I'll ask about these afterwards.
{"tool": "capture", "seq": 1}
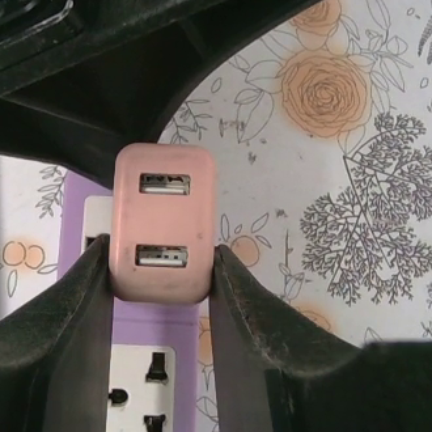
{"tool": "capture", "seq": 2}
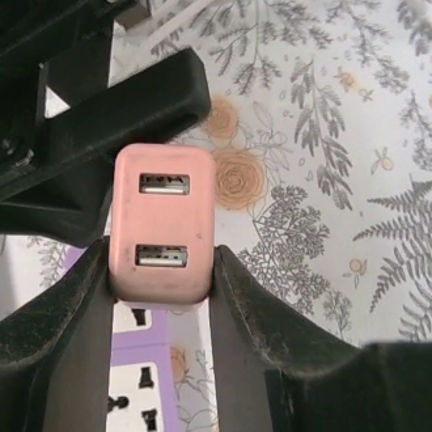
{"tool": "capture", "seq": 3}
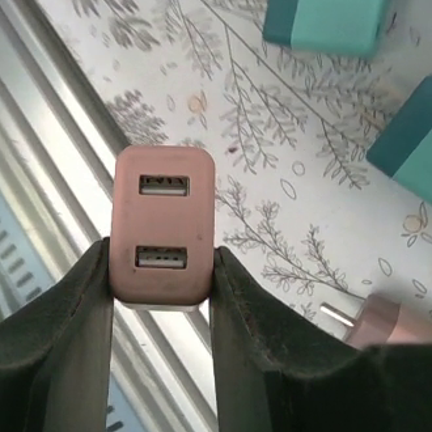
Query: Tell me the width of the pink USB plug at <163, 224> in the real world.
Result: Roughly 2.5 centimeters.
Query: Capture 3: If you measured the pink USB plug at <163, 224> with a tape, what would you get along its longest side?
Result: Best guess, 4.1 centimeters.
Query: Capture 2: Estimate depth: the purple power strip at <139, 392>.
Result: Roughly 24.8 centimeters.
